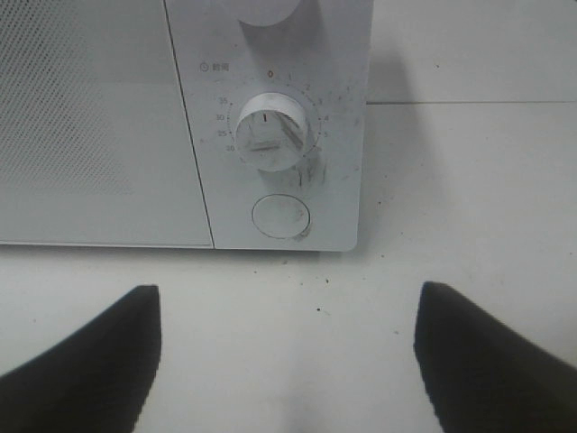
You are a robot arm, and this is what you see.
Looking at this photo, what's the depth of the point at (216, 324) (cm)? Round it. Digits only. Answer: 27
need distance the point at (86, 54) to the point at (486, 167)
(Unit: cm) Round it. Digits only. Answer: 32
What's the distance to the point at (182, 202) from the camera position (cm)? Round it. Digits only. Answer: 28
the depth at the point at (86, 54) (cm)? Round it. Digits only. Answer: 22
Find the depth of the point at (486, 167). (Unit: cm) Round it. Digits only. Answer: 39
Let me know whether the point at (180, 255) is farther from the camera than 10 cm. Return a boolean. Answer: True
